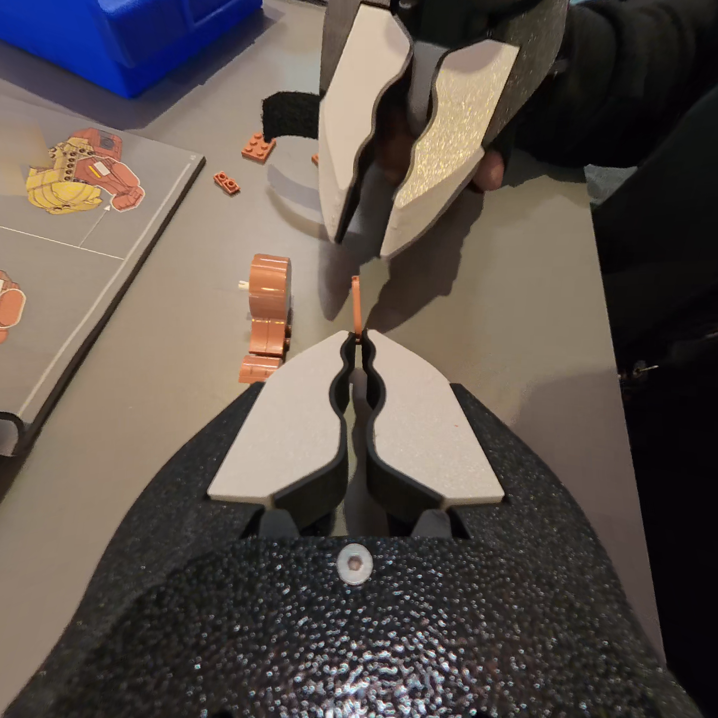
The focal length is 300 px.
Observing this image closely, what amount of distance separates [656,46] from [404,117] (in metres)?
0.223

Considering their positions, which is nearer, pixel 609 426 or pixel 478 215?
pixel 609 426

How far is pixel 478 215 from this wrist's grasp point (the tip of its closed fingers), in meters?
0.163

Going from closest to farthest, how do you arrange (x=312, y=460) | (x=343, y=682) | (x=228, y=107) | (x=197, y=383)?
(x=343, y=682) < (x=312, y=460) < (x=197, y=383) < (x=228, y=107)

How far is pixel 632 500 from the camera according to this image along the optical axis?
166mm

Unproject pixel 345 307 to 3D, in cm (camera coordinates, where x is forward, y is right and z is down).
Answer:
(18.1, -0.8, -3.1)

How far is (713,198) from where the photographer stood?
0.171 m

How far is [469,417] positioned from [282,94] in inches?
7.53

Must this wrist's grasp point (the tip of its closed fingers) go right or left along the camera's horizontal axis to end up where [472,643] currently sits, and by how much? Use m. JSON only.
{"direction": "right", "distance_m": 0.016}

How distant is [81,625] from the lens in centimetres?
4.5

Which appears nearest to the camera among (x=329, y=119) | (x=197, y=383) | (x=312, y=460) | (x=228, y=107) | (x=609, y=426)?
(x=312, y=460)

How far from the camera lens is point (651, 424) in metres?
0.175

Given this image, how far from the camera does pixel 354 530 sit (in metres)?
0.138

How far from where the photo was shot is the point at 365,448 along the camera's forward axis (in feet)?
0.501

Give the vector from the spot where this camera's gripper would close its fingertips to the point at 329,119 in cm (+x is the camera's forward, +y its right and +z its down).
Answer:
(-1.9, -1.2, -8.8)

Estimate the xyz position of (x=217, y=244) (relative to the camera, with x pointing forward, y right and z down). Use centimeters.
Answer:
(18.2, -8.6, -6.9)

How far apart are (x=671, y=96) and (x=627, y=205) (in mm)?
100

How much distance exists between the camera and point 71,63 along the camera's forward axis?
20.1 cm

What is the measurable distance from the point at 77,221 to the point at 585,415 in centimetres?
31.3

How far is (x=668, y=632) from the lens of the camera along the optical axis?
145 millimetres

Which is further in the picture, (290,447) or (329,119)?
(329,119)

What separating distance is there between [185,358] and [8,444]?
0.071m

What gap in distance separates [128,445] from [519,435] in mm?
197

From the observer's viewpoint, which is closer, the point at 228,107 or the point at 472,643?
the point at 472,643

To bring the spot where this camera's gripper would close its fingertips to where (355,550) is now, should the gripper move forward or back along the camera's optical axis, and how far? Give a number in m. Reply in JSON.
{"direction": "back", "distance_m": 0.092}

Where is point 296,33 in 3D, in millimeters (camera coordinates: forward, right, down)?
(281, -58, -304)

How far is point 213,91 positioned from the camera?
0.760 ft
